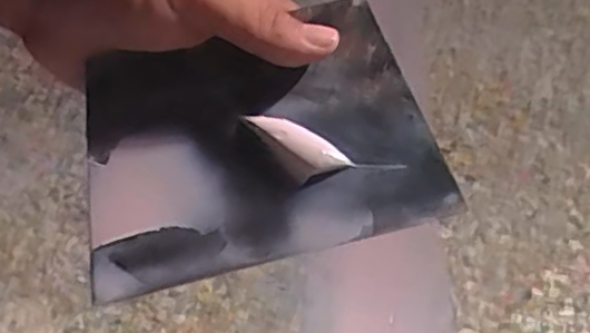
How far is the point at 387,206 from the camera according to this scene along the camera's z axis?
11.68 inches

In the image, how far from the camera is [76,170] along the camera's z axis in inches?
25.54

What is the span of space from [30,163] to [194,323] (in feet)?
0.685

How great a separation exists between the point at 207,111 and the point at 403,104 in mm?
81

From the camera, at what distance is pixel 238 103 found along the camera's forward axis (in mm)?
304

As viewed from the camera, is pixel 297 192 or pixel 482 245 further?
pixel 482 245

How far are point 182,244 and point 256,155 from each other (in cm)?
4.6

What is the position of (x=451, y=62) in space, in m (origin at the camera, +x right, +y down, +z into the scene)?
(0.155, -0.103, 0.729)

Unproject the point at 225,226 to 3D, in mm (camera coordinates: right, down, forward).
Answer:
(-28, 24, 297)

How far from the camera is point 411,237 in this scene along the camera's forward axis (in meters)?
0.609

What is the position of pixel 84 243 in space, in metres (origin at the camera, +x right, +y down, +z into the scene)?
(-0.167, 0.061, 0.592)

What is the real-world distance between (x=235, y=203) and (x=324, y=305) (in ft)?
0.948

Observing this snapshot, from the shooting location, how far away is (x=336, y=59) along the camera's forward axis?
0.996ft

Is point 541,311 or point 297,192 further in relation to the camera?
point 541,311

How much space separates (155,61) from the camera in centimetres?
30.1

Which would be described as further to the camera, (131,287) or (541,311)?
(541,311)

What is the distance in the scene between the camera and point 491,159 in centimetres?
65.6

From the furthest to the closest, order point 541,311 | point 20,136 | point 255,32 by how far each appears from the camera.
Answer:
point 20,136, point 541,311, point 255,32

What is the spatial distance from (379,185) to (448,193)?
0.028 meters

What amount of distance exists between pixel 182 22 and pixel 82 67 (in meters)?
0.054

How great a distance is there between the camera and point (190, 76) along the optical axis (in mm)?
305

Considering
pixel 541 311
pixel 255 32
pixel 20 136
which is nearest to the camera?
pixel 255 32

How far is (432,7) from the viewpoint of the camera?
782mm
